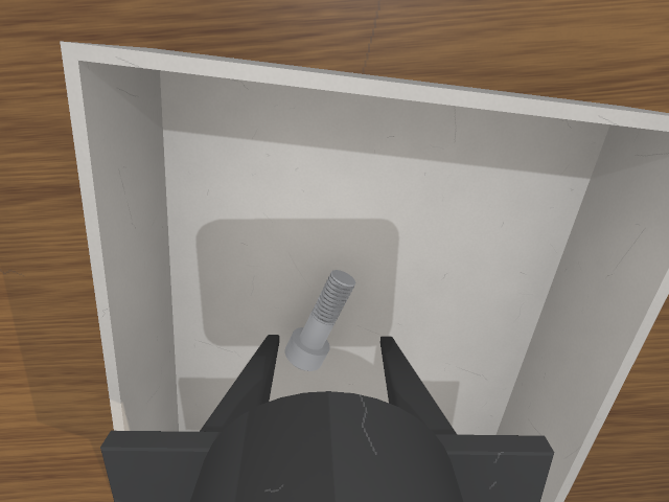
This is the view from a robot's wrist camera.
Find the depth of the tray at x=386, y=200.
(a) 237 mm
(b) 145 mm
b
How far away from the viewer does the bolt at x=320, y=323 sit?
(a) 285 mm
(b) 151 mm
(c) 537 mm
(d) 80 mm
b
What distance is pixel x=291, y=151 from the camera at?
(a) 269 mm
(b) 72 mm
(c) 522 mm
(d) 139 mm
d
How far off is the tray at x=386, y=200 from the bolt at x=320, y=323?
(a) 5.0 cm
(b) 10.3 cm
a
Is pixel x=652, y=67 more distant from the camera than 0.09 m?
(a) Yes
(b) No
a
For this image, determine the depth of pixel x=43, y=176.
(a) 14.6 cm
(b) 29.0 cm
a
